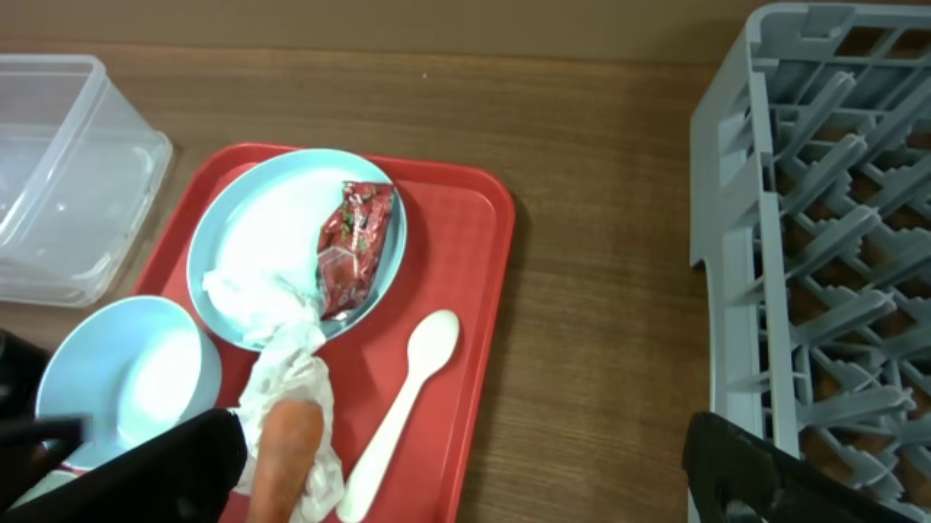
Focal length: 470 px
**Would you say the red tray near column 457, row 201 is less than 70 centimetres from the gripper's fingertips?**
yes

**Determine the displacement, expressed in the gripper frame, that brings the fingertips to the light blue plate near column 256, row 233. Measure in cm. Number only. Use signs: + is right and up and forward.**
(-17.9, -7.8, 31.0)

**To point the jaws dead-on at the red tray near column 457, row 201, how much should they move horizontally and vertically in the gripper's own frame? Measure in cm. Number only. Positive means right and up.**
(-0.4, -5.0)

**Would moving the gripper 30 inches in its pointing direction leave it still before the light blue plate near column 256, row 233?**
no

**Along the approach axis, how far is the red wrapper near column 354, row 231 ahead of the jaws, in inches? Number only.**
11.1

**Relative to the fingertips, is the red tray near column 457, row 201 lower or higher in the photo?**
higher

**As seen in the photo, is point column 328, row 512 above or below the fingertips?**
below

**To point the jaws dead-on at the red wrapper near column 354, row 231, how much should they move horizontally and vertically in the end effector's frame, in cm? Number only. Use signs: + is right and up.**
(-8.7, -6.6)

